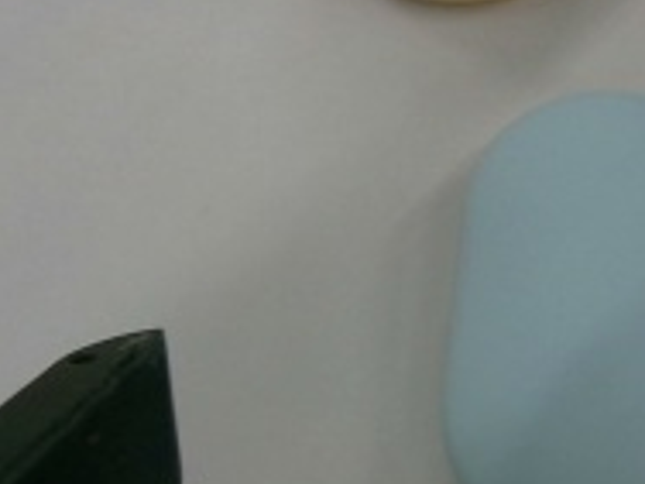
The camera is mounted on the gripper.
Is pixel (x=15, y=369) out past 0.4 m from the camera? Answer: No
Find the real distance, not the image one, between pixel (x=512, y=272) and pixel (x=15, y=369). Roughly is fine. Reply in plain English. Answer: The distance is about 0.17 m.
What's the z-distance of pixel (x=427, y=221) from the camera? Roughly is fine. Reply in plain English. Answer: Its depth is about 0.24 m.
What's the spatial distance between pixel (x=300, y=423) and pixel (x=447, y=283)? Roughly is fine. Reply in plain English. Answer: About 0.06 m apart.
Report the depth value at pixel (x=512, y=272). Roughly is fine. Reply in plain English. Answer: That's 0.18 m.
